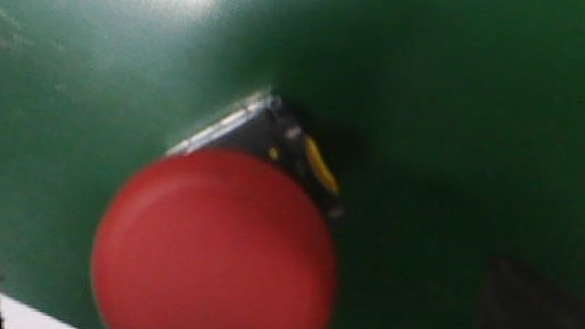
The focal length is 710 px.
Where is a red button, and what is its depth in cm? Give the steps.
Location: (212, 267)
Opposite edges: (94, 247), (333, 295)
Size in pixels = sqrt((333 - 94)**2 + (295 - 247)**2) = 244 px
True size ~ 4.3 cm
Depth = focal length * true size / size in pixels = 710 * 4.3 / 244 = 12.5 cm
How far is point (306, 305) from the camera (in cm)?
11.9
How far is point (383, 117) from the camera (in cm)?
17.7
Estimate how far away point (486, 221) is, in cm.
17.9
